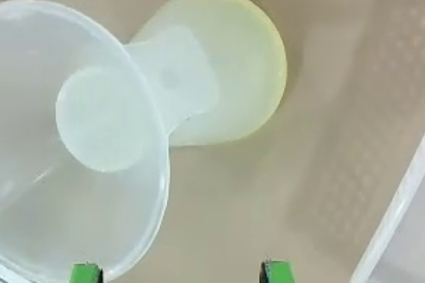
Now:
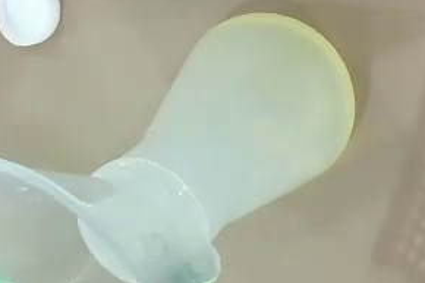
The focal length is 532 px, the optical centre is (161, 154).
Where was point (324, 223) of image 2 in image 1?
[248, 182]
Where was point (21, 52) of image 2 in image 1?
out of view
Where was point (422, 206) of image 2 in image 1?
[336, 175]
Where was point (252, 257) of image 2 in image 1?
[180, 209]
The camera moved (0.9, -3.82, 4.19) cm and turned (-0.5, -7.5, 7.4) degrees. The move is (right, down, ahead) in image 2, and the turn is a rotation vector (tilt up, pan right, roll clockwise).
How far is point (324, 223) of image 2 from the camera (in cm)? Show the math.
In image 1: (248, 182)
Lens distortion: too large to triangulate
Estimated depth ≈ 32.7 cm
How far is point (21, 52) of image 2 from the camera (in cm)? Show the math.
In image 1: out of view, so can't triangulate
Estimated depth ≈ 38.9 cm
